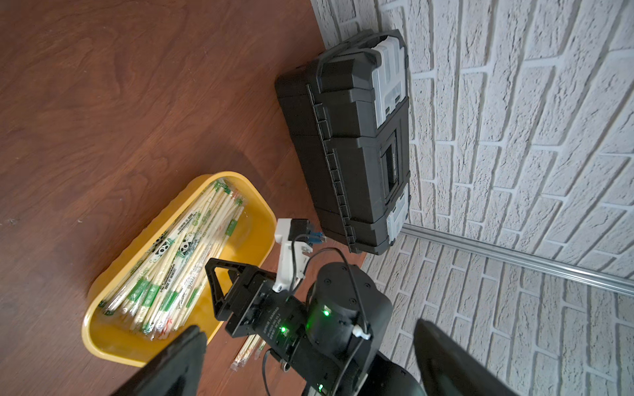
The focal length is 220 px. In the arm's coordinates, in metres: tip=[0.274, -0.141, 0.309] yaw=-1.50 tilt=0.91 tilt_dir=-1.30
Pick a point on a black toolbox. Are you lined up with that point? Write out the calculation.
Black toolbox: at (353, 137)
Spot straight below the gripper: (122, 196)
Offset right in the image ≈ 0.283 m
Offset up in the image ≈ 0.056 m
Image right, in the arm's axes = (cos(yaw), sin(yaw)) = (cos(-1.50), sin(-1.50)) = (0.071, -0.997)
Image up, in the arm's axes = (-sin(yaw), cos(yaw)) = (0.997, 0.071)
Move = offset right × image right + offset up × image up = 0.283 × (0.071, -0.997) + 0.056 × (0.997, 0.071) = (0.076, -0.278) m
Target = tip + move = (0.274, -0.141) + (0.076, -0.278) = (0.350, -0.419) m
Length of the move = √(0.076² + (-0.278)²) = 0.288 m
Lined up (within 0.02 m)? 0.288 ≥ 0.02, so no
